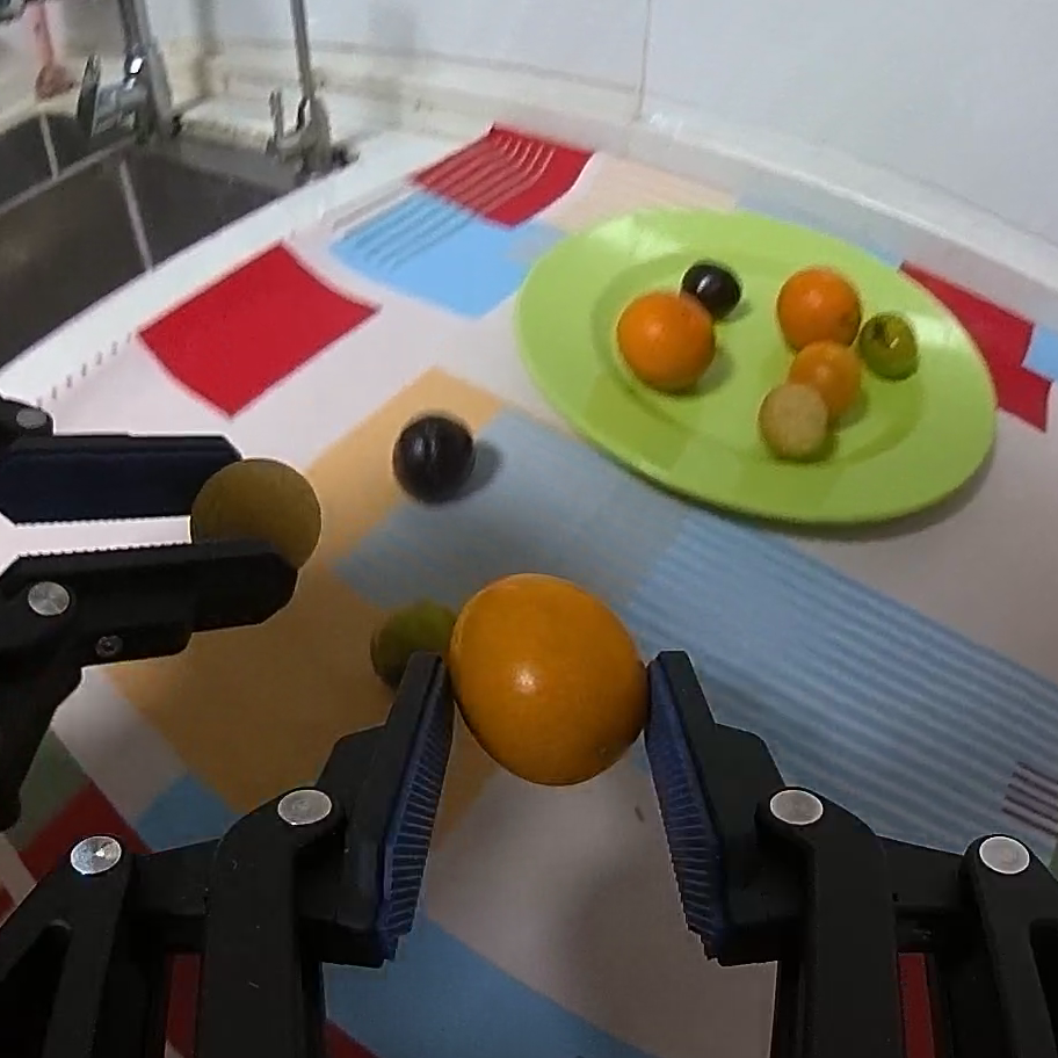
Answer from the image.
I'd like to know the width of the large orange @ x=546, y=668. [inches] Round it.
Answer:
1 in
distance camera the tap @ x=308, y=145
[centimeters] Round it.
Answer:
46 cm
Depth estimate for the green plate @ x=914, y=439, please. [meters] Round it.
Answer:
0.26 m
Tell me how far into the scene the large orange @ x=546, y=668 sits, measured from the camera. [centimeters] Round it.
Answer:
10 cm
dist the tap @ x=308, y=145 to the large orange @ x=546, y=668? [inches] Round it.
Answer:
19 in
